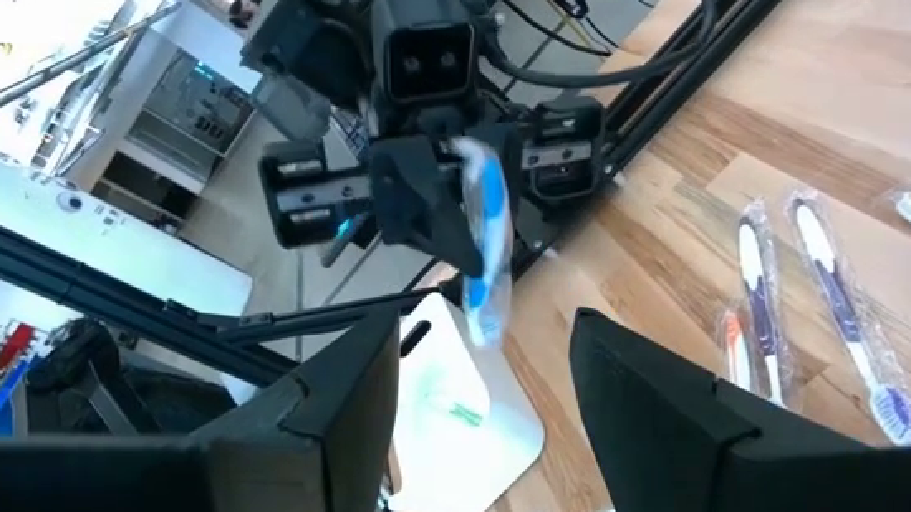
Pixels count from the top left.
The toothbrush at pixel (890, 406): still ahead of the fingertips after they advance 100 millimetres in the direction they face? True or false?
True.
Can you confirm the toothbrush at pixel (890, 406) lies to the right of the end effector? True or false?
True.
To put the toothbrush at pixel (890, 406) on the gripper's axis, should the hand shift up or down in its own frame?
Down.
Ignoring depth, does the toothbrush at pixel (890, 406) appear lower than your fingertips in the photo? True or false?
True.
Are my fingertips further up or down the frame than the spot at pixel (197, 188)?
Down.
